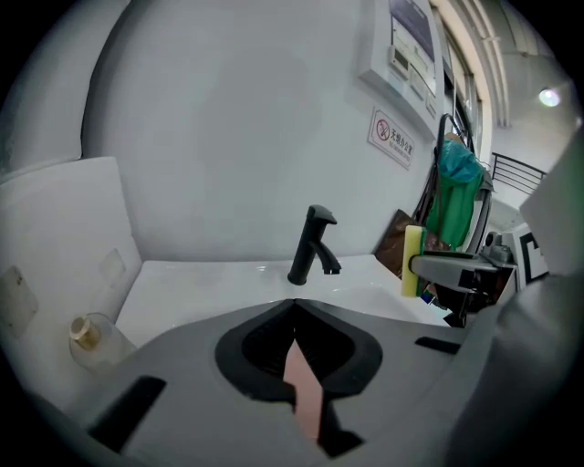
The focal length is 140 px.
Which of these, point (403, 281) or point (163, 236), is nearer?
point (403, 281)

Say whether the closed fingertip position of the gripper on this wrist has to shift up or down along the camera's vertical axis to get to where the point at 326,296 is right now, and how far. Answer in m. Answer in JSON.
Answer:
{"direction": "down", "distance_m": 0.093}

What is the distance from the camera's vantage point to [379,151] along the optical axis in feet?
1.11

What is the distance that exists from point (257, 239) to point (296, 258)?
11.3 cm

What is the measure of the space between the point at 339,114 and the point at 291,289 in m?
0.43

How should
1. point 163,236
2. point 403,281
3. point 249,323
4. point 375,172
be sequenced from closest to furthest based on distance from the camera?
point 249,323 → point 403,281 → point 163,236 → point 375,172

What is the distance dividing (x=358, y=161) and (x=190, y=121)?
1.311 feet

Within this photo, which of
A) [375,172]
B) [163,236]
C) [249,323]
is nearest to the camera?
[249,323]

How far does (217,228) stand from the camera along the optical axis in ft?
0.93

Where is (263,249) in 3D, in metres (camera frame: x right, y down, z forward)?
(-0.077, 0.044, 0.353)

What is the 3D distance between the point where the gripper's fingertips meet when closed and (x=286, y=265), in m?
0.23

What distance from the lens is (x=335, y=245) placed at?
0.43m

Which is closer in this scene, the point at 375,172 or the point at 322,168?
the point at 322,168

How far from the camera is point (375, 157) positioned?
34.4 centimetres

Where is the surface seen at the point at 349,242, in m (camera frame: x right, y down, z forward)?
(0.196, 0.032, 0.450)

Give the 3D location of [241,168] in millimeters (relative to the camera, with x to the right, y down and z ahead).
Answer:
(-102, -129, 251)

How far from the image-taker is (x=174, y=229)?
0.24 meters

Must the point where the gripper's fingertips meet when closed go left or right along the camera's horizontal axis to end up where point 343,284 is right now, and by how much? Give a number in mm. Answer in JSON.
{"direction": "right", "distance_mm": 126}

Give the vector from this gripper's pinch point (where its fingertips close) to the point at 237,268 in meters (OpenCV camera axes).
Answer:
(-0.131, 0.027, 0.181)

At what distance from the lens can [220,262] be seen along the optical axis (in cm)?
30.2

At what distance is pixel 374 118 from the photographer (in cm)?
28.7

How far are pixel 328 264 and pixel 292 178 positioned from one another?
20.4cm

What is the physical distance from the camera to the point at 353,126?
284mm

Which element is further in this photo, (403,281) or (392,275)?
(392,275)

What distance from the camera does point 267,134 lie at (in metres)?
0.24

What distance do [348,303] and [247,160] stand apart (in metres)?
0.38

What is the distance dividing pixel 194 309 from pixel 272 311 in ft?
0.67
